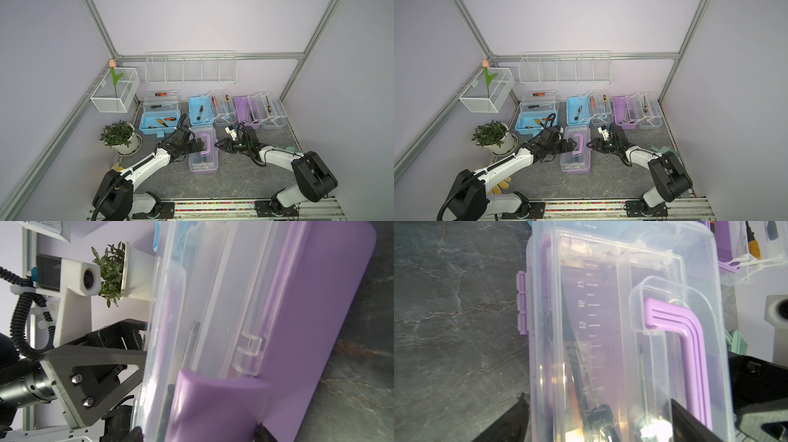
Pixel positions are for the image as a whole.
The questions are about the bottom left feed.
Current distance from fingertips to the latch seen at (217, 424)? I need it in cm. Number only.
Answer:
2.1
